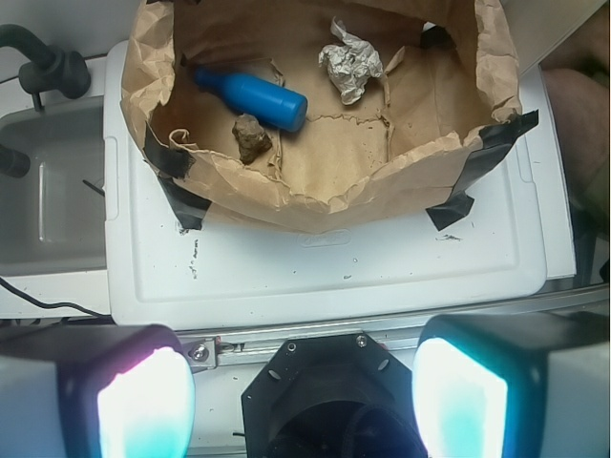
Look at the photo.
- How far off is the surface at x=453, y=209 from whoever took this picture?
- In this image, the depth of the surface at x=453, y=209 is roughly 31.7 cm.
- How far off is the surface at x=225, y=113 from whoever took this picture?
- In this image, the depth of the surface at x=225, y=113 is roughly 29.9 cm.
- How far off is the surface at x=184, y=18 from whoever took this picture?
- In this image, the depth of the surface at x=184, y=18 is roughly 25.3 cm.
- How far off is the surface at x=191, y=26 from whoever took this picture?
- In this image, the depth of the surface at x=191, y=26 is roughly 26.2 cm.
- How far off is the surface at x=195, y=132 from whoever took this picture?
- In this image, the depth of the surface at x=195, y=132 is roughly 29.7 cm.
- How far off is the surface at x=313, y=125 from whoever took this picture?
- In this image, the depth of the surface at x=313, y=125 is roughly 29.7 cm.
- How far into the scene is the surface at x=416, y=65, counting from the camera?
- Seen from the camera, the surface at x=416, y=65 lies at a depth of 28.6 cm.
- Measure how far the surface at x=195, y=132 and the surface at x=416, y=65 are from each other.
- In the real scene, the surface at x=195, y=132 and the surface at x=416, y=65 are separated by 21.8 cm, point to point.
